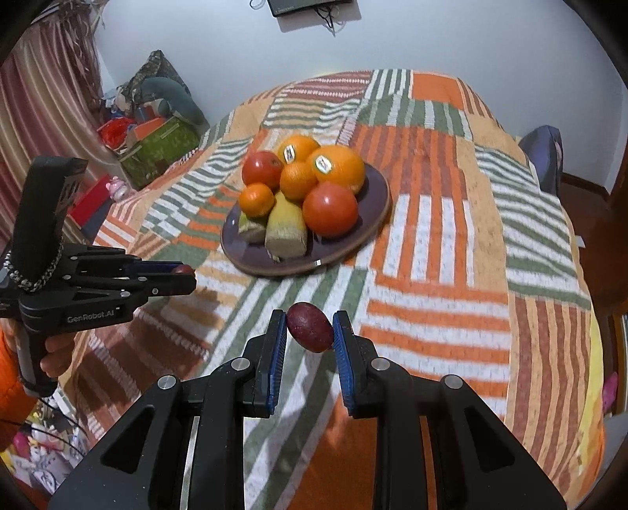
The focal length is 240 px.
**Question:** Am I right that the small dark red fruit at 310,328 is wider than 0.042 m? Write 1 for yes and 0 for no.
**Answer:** 0

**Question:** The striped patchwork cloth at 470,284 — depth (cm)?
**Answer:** 16 cm

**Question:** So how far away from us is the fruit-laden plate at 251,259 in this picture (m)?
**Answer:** 0.24 m

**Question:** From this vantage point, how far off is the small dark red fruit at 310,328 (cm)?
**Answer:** 11 cm

